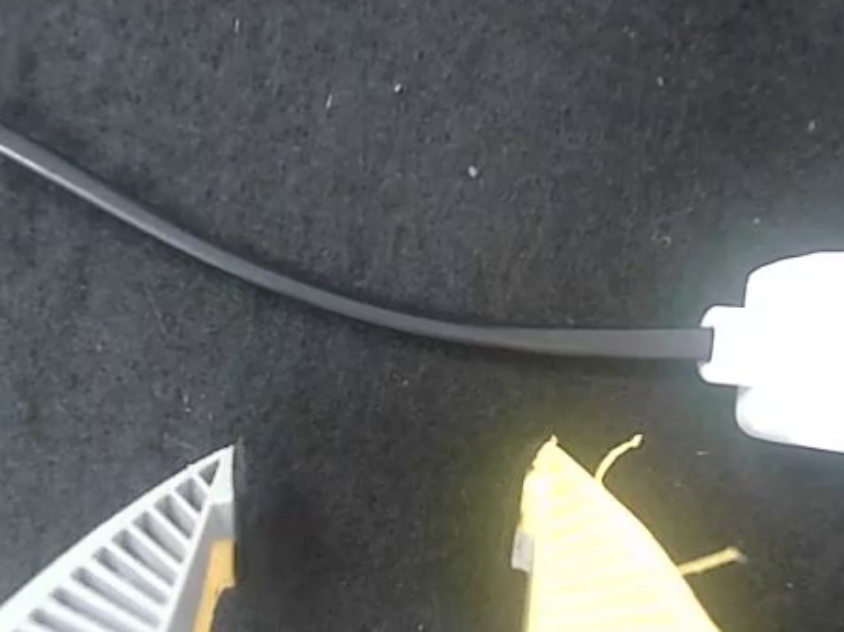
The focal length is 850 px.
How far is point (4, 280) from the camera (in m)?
0.132
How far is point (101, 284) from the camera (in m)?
0.132
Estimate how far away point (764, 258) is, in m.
0.135
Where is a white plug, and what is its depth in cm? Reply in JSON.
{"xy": [831, 349], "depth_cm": 11.8}
